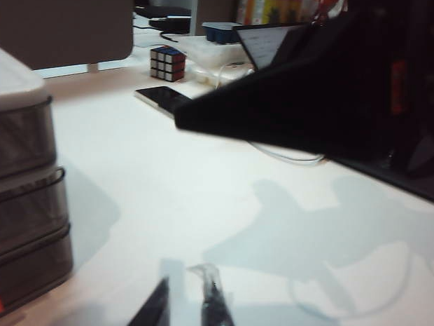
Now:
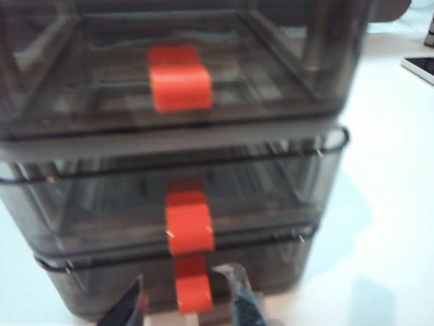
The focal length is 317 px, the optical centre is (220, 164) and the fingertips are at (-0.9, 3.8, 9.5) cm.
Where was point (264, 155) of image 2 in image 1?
[21, 194]
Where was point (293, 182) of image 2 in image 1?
[44, 206]
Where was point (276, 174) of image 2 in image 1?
[32, 204]
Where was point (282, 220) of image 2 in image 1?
[41, 233]
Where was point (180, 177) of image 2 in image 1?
out of view
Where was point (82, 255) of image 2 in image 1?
out of view
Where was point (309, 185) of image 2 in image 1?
[52, 206]
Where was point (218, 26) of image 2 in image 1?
out of view
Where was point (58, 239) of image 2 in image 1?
out of view
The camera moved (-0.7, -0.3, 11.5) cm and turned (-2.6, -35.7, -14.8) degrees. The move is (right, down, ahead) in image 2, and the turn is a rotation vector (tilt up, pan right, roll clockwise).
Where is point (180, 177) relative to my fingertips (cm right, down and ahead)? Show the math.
In image 1: out of view, so can't triangulate
Estimated depth ~ 12.9 cm
Right of the camera = (x - centre x) * depth / focal length = (180 - 220) * 12.9 / 317 = -1.6 cm
Down from the camera = (y - centre y) * depth / focal length = (177 - 164) * 12.9 / 317 = 0.5 cm
Offset = (right, down, depth) - fingertips = (-1.6, 0.5, 12.9) - (-0.9, 3.8, 9.5) = (-0.7, -3.3, 3.4) cm
Is that point where the fingertips would close? no
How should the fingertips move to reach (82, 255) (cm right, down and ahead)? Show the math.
In image 1: out of view, so can't triangulate
Estimated depth ~ 13.8 cm
Right of the camera = (x - centre x) * depth / focal length = (82 - 220) * 13.8 / 317 = -6.0 cm
Down from the camera = (y - centre y) * depth / focal length = (255 - 164) * 13.8 / 317 = 4.0 cm
Offset = (right, down, depth) - fingertips = (-6.0, 4.0, 13.8) - (-0.9, 3.8, 9.5) = (-5.1, 0.2, 4.3) cm
Is that point where the fingertips would close? no
